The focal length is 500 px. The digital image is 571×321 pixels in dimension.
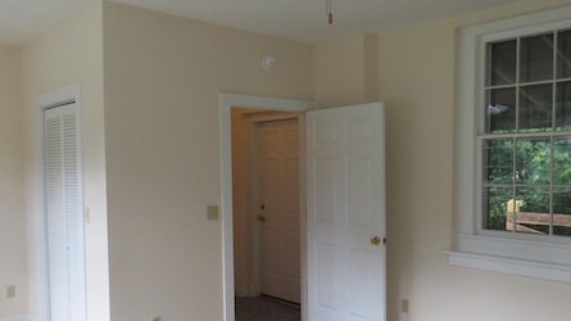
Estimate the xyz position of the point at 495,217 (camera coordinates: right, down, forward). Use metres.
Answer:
(1.53, 0.42, 3.64)

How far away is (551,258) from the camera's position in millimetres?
3291

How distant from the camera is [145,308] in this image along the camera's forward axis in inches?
136

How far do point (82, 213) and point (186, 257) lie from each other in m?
0.81

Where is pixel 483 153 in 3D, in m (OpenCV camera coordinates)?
(1.44, -0.05, 3.68)

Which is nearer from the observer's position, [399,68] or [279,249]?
[399,68]

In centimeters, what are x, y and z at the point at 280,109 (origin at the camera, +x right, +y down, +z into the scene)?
(-5, -43, 429)

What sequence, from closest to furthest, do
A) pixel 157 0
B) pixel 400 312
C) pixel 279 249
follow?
pixel 157 0 < pixel 400 312 < pixel 279 249

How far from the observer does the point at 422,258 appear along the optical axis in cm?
390

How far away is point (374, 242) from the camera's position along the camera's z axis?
3.85 meters

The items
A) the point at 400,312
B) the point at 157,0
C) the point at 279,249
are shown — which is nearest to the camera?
the point at 157,0

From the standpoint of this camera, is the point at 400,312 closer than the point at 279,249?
Yes

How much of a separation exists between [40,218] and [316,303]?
2.51 meters

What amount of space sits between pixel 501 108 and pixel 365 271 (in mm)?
1573

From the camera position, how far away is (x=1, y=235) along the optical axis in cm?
443

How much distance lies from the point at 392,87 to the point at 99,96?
89.2 inches

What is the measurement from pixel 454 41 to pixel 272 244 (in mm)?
2856

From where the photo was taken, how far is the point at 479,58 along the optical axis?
372 centimetres

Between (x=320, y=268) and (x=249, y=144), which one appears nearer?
(x=320, y=268)

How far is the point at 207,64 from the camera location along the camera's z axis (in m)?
3.83

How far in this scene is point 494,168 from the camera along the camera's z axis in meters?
3.66

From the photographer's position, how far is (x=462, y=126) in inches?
148

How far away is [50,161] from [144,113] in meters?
1.27
